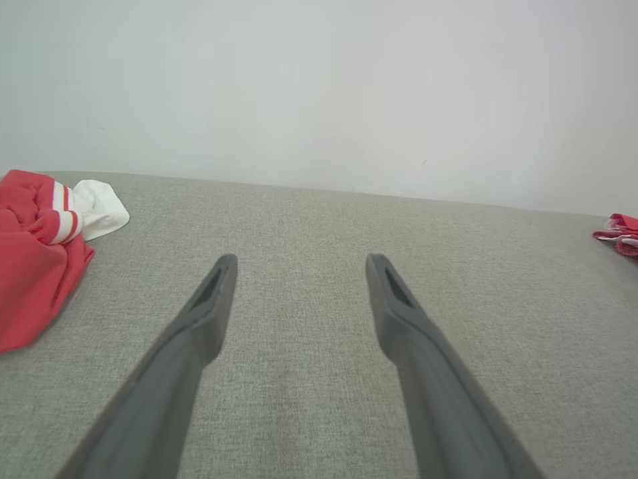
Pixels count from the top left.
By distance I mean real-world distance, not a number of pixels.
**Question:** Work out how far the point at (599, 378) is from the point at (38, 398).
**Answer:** 35.2 centimetres

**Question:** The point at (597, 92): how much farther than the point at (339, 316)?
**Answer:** 33.9 centimetres

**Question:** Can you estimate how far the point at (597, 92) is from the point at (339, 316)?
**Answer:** 66.2 centimetres

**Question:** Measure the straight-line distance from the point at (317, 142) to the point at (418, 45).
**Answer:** 20.8 centimetres

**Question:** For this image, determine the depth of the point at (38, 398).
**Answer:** 15.4 centimetres

